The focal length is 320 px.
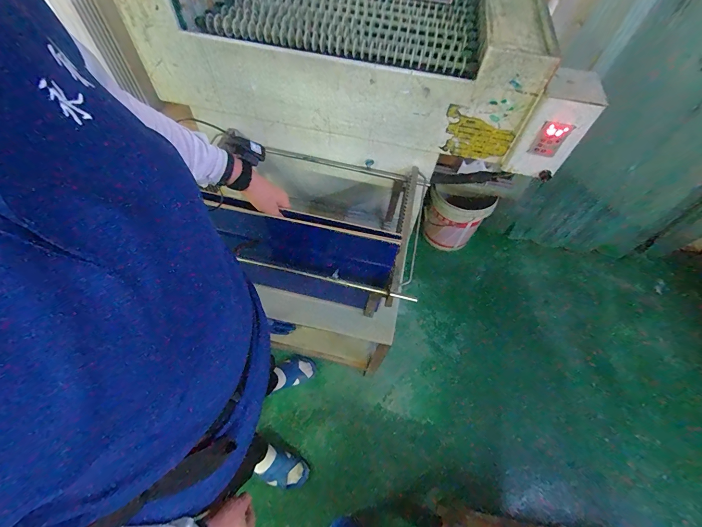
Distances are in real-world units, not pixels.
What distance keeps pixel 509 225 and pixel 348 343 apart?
1.014 m

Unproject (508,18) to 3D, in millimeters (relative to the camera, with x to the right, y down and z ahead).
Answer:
(378, -586, 763)

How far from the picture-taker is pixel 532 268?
1.550 meters

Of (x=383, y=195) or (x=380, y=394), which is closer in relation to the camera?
(x=383, y=195)

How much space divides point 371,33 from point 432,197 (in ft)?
2.604

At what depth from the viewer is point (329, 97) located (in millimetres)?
802

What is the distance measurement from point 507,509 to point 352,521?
0.529 m

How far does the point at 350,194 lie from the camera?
3.571 ft

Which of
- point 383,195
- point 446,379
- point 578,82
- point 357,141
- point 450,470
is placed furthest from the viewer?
point 446,379

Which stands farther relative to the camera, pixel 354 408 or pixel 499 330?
pixel 499 330

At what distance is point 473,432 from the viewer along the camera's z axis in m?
1.246

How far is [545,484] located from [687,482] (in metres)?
0.459

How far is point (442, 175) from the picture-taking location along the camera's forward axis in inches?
44.49

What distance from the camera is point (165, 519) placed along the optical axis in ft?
1.195

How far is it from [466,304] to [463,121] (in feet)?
3.224

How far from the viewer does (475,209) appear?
142.9 centimetres

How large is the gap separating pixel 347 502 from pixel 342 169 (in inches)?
42.91

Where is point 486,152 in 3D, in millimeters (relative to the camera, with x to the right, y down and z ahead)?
(354, -289, 832)

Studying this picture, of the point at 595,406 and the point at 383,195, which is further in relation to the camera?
the point at 595,406

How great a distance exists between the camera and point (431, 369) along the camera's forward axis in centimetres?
138.7

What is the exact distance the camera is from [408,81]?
2.354 ft

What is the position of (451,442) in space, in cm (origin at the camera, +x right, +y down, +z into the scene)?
(38.4, 68.6, 122.3)

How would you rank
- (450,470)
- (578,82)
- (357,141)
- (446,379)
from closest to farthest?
(578,82) < (357,141) < (450,470) < (446,379)
